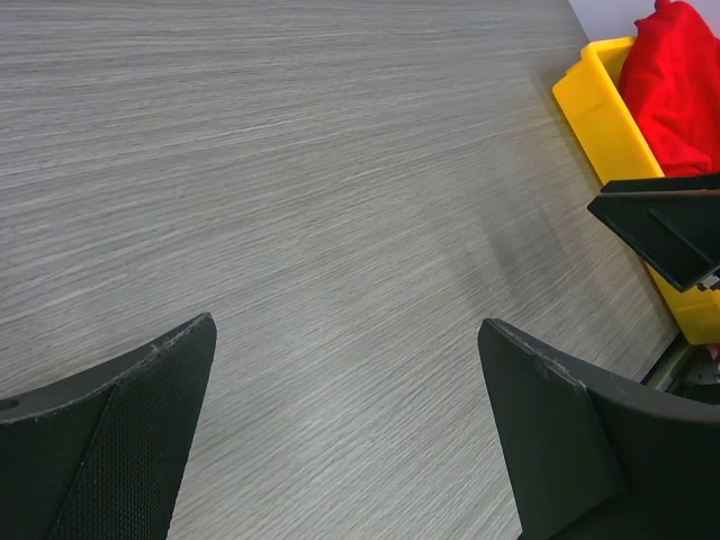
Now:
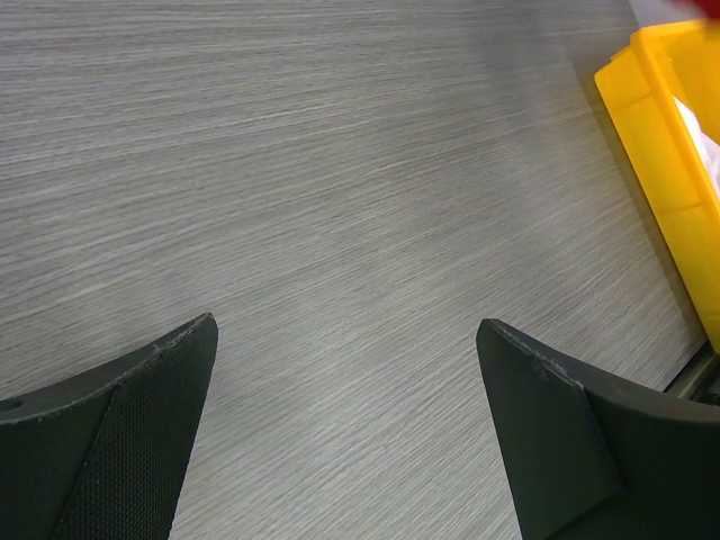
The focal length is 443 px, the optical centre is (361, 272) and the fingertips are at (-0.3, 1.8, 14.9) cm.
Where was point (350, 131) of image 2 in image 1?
[323, 142]
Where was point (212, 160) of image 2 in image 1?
[192, 170]
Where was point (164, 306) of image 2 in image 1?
[149, 308]
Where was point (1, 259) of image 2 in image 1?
out of view
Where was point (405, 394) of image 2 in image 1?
[389, 388]
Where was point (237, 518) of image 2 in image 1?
[228, 513]
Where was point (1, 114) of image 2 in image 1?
out of view
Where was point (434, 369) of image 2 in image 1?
[416, 364]
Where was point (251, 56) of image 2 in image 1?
[226, 76]
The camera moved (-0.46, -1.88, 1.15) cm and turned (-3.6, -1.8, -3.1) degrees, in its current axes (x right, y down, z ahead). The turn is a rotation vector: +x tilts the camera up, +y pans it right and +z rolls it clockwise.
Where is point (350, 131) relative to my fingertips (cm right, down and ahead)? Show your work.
In image 1: (323, 142)
Lens distortion: small
With the camera's turn undone = (323, 142) rotated by (3.6, 1.8, 3.1) degrees = (344, 110)
Shift in y = 110 − 131 = -21 px
Pixels from centre = 110 − 272 = -162 px
Depth = (focal length × move down − pixels from centre × move ahead) / shift = (443 × (-1.88) − (-162) × 1.15) / (-21) = (-832.84 − (-186.3)) / (-21) = -646.54 / (-21) = 30.8 cm
Right of the camera = (x − centre x) × depth / focal length = (350 − 361) × 30.8 / 443 = -0.8 cm
Down from the camera = (y − centre y) × depth / focal length = (131 − 272) × 30.8 / 443 = -9.8 cm
Offset = (right, down, depth) − fingertips = (-0.8, -9.8, 30.8) − (-0.3, 1.8, 14.9) = (-0.5, -11.6, 15.9) cm
Between the fingers? no
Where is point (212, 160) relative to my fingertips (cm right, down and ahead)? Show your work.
In image 1: (192, 170)
Lens distortion: small
With the camera's turn undone = (192, 170) rotated by (3.6, 1.8, 3.1) degrees = (212, 133)
Shift in y = 133 − 160 = -27 px
Pixels from centre = 133 − 272 = -139 px
Depth = (focal length × move down − pixels from centre × move ahead) / shift = (443 × (-1.88) − (-139) × 1.15) / (-27) = (-832.84 − (-159.85)) / (-27) = -672.99 / (-27) = 24.9 cm
Right of the camera = (x − centre x) × depth / focal length = (212 − 361) × 24.9 / 443 = -8.4 cm
Down from the camera = (y − centre y) × depth / focal length = (160 − 272) × 24.9 / 443 = -6.3 cm
Offset = (right, down, depth) − fingertips = (-8.4, -6.3, 24.9) − (-0.3, 1.8, 14.9) = (-8.1, -8.1, 10.0) cm
Between the fingers? no
